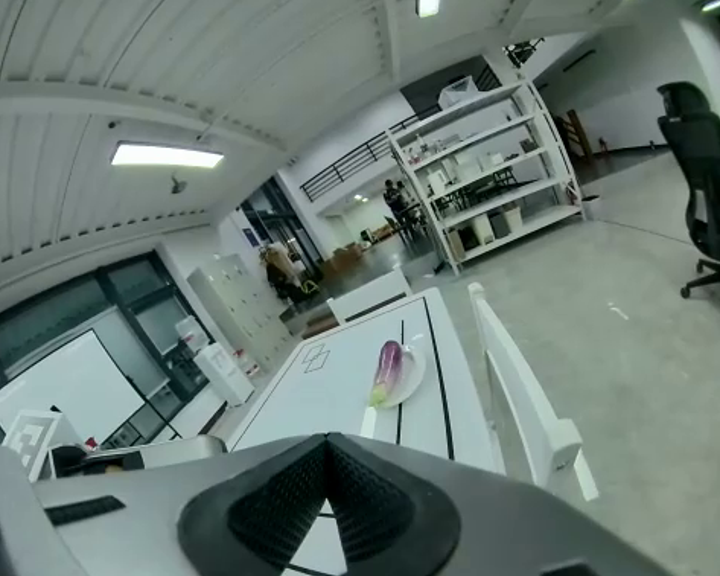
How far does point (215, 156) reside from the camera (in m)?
1.961

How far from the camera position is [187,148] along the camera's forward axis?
63.67 inches

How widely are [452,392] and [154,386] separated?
3.254 meters

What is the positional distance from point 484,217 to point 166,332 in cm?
423.9

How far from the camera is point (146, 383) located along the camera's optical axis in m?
1.905

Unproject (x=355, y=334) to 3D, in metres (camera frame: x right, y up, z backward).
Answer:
(-0.013, -0.147, -0.719)

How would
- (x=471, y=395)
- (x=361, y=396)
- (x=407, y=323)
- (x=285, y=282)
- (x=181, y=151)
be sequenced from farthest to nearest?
(x=285, y=282) → (x=181, y=151) → (x=407, y=323) → (x=361, y=396) → (x=471, y=395)

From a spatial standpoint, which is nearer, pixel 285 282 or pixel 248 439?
pixel 248 439

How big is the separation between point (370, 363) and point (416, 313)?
8.23 inches

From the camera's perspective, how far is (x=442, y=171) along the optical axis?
8.554 ft

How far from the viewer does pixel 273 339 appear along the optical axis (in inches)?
128.18

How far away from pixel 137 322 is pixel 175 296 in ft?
2.295

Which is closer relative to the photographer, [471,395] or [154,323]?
[471,395]

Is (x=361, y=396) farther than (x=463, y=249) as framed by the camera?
No

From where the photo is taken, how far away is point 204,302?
2.740 meters

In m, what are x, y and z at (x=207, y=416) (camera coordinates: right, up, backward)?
(-1.829, -1.533, -2.136)

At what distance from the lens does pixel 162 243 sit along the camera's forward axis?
253.4 centimetres

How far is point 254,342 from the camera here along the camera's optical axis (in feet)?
9.497

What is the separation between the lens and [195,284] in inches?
105.14

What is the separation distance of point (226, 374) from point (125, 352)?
1317 mm

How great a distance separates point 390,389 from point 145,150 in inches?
90.46

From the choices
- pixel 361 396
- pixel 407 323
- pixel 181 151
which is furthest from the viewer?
pixel 181 151

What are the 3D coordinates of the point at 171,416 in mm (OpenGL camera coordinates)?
(-2253, -1502, -1932)
